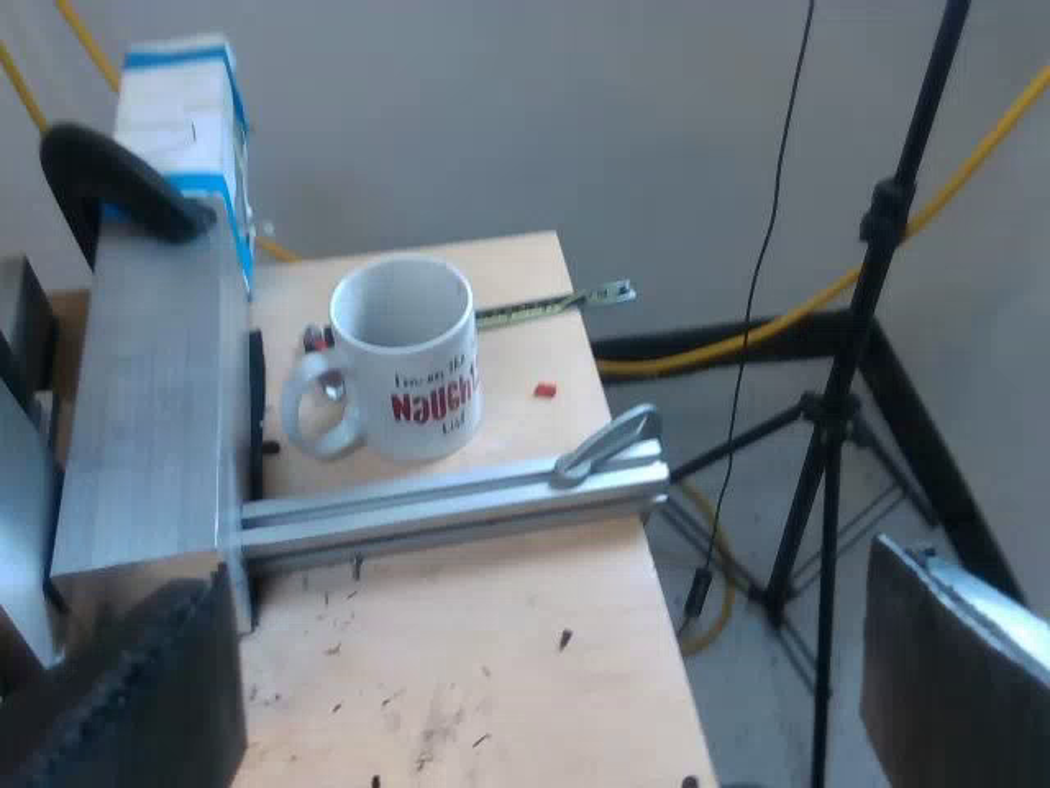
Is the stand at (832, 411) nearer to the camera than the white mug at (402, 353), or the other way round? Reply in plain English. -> Measured from the camera, the closer of the white mug at (402, 353) and the stand at (832, 411) is the white mug.
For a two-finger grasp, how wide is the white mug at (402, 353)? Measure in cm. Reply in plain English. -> The real-world width of the white mug at (402, 353) is close to 9.8 cm.
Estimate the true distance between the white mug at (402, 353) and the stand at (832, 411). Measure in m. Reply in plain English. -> The actual distance between the white mug at (402, 353) and the stand at (832, 411) is close to 0.630 m.
